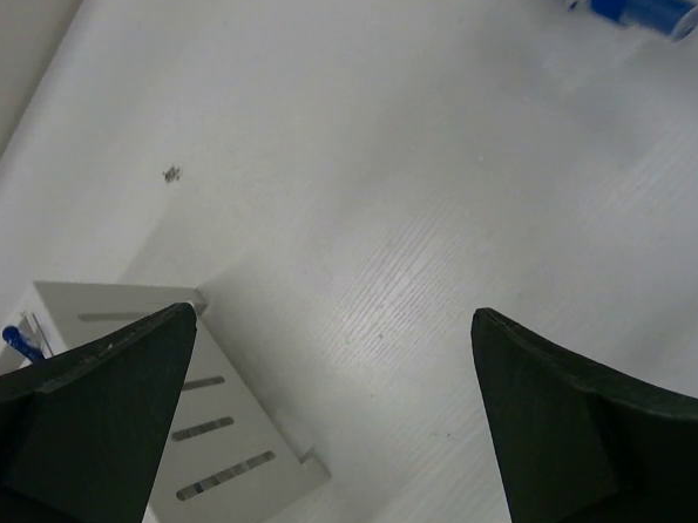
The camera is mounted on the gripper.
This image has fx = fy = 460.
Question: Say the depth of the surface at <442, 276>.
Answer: 28.5 cm from the camera.

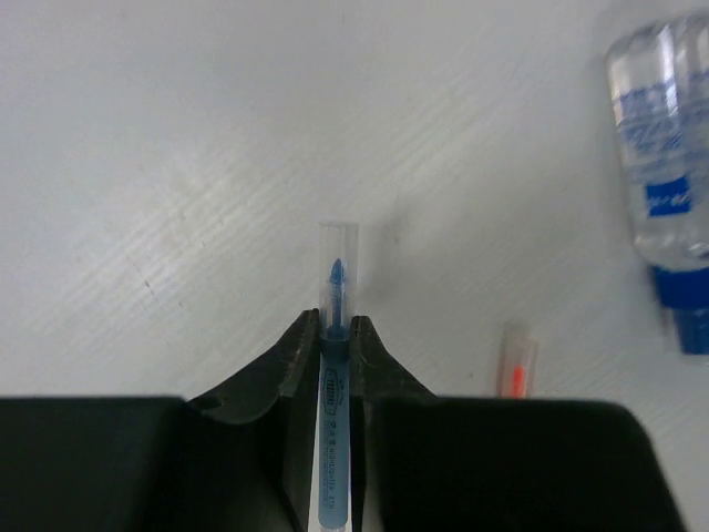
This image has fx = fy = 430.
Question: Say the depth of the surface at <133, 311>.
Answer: 17.8 cm from the camera.

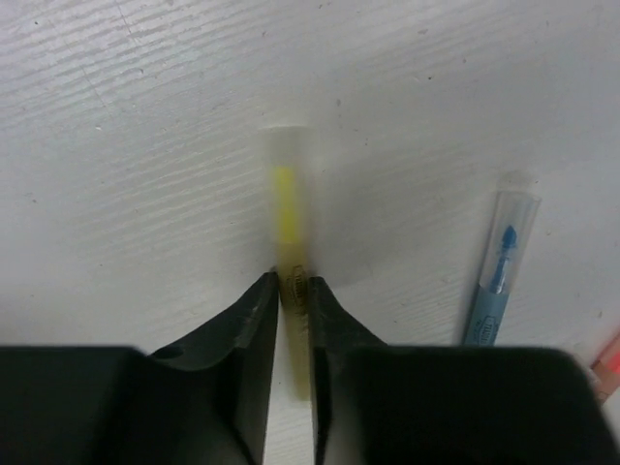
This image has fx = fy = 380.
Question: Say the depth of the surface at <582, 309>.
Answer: 16.2 cm from the camera.

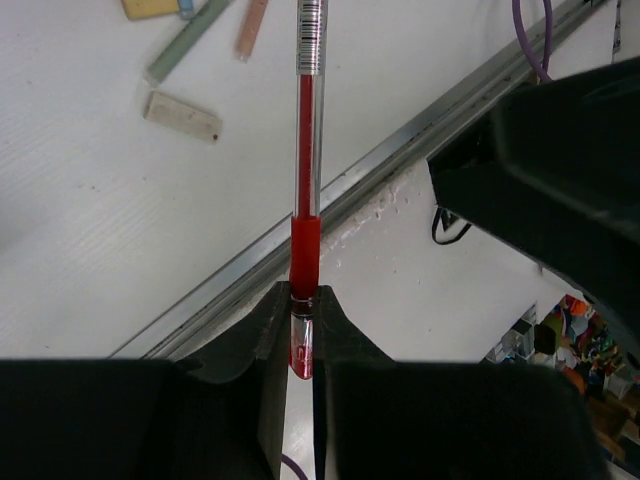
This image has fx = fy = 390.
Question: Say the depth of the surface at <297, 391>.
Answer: 48.9 cm from the camera.

